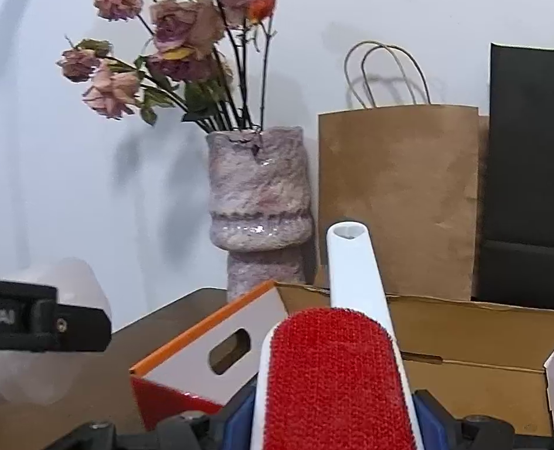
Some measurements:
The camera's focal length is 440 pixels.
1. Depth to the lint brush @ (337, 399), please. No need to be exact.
It's about 5 inches away.
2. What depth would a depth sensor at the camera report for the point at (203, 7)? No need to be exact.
That's 17 inches.
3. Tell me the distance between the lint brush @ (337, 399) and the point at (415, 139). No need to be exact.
Around 16 inches.
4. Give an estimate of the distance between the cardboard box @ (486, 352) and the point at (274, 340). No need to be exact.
Roughly 13 inches in a straight line.
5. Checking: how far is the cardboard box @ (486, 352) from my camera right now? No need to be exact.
Depth: 15 inches.
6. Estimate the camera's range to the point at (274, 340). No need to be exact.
It's roughly 6 inches from the lens.
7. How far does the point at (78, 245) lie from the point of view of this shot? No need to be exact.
I'd say 37 inches.
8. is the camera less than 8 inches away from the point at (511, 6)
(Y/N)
N
